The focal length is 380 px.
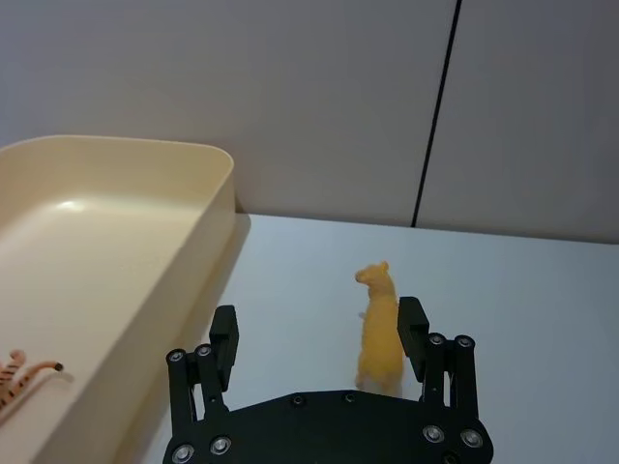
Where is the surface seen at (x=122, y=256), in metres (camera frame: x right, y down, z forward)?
(-0.186, 0.024, 0.372)

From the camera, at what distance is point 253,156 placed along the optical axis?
400 millimetres

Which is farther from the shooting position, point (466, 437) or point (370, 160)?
point (370, 160)

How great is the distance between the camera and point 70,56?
1.158 ft

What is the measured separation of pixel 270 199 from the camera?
0.431 meters

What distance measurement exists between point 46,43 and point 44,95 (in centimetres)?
5.5

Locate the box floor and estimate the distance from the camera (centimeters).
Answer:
(68, 205), 42.6 centimeters

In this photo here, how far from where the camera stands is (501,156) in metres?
0.371

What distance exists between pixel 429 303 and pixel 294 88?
9.11 inches

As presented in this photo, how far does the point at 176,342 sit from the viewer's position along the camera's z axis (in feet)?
0.954

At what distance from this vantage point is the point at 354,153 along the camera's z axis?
0.386m

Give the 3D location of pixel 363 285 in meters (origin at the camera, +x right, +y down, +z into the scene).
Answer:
(0.047, 0.049, 0.348)

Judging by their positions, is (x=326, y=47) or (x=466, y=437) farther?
(x=326, y=47)

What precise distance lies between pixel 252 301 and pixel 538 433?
9.03 inches

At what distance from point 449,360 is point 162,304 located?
0.182 meters

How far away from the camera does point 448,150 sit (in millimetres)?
373

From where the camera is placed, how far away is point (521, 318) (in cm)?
32.5

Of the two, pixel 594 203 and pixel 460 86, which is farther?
pixel 594 203
